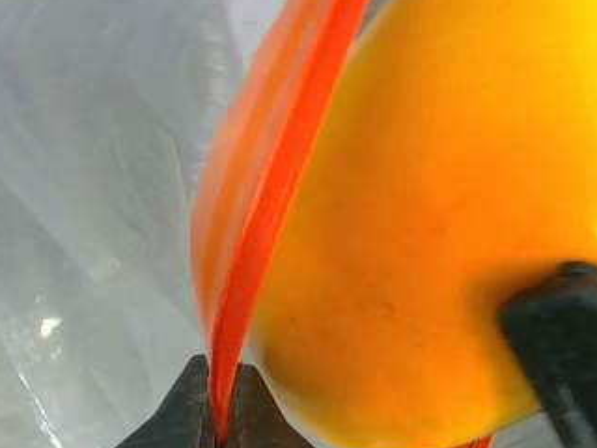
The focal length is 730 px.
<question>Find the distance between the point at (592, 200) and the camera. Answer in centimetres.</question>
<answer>About 10.6 cm from the camera.</answer>
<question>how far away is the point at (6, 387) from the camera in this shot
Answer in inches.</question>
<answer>11.7 in or so.</answer>
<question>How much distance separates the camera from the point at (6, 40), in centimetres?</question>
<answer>The point at (6, 40) sits about 28.6 cm away.</answer>
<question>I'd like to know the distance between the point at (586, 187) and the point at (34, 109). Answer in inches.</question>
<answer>My estimate is 9.5 in.</answer>
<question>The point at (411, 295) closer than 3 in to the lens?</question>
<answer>no</answer>
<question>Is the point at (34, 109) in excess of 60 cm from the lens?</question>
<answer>no</answer>
